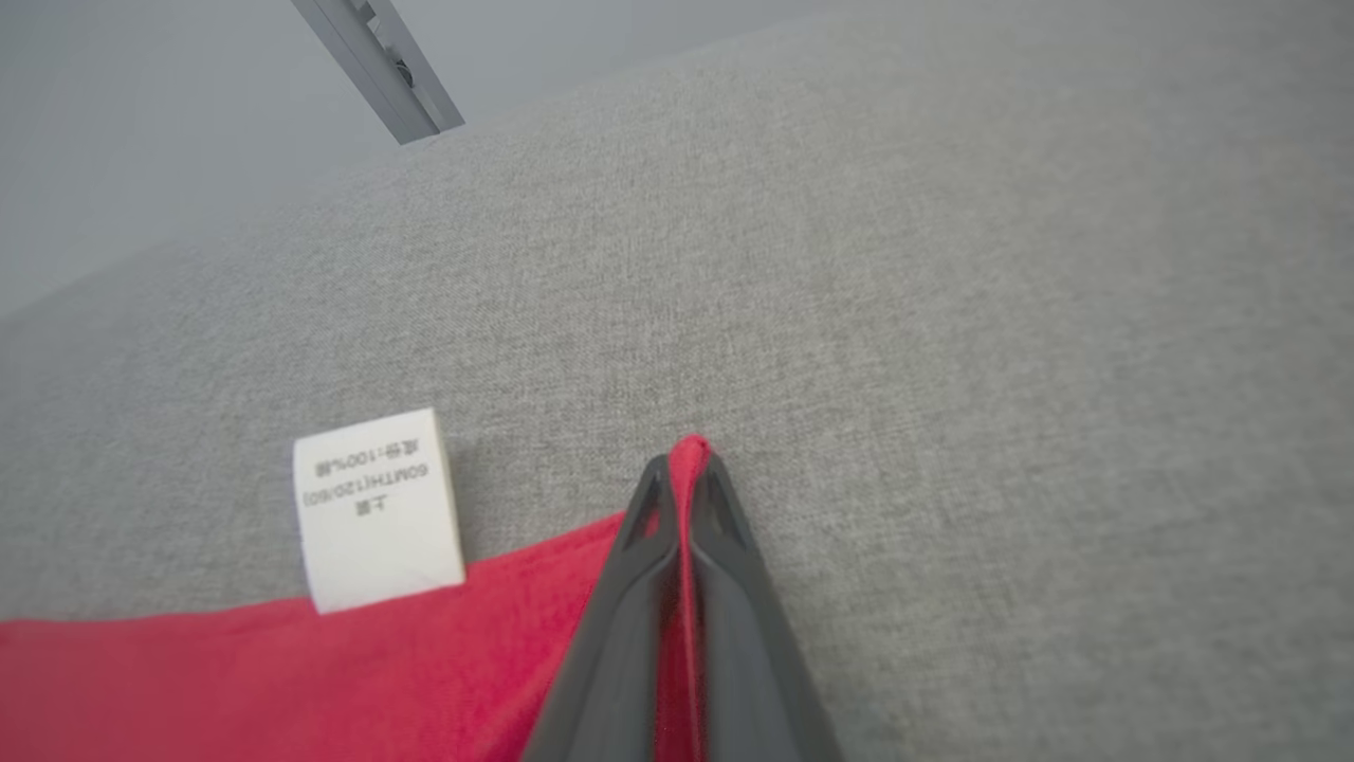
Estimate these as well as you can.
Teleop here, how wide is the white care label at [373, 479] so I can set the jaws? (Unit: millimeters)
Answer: 28 millimeters
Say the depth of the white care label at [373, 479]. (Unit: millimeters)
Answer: 96 millimeters
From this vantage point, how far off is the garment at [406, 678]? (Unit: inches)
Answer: 3.4 inches
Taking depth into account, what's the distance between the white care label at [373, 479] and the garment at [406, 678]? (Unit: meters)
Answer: 0.035 meters
